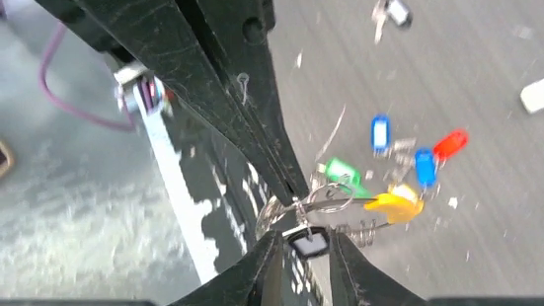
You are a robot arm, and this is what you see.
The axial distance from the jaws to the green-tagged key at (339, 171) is 0.253 m.
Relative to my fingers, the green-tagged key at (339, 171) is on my right.
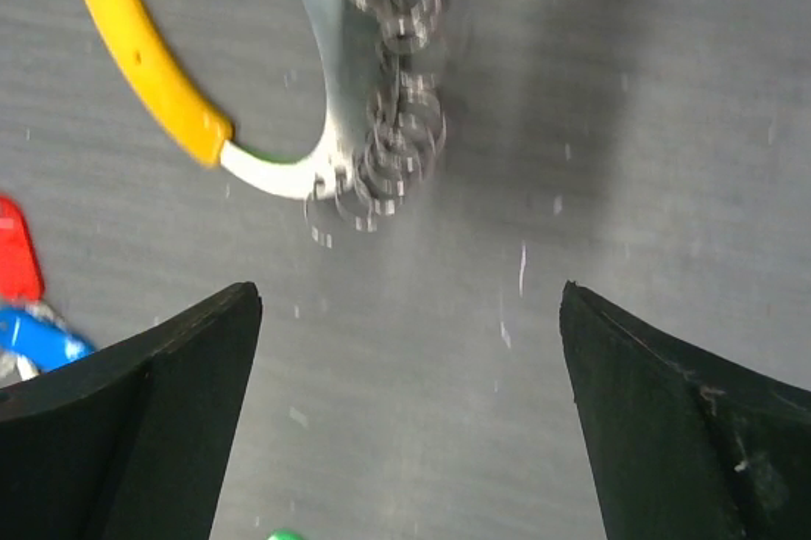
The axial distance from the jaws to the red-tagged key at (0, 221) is 0.065 m.
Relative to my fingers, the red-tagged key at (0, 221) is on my left.
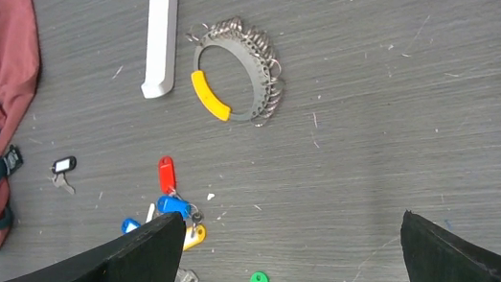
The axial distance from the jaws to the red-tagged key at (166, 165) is 0.228 m.
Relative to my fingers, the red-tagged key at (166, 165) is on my left.
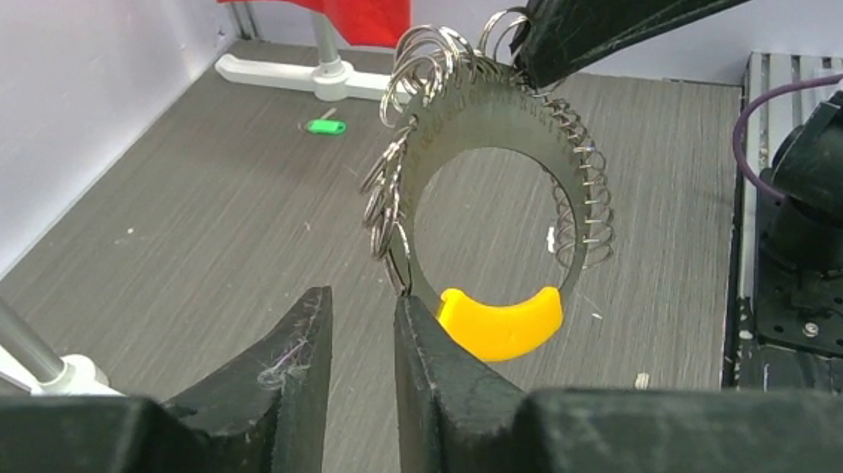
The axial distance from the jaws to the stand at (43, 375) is 0.130 m.
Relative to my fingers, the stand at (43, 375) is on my left.
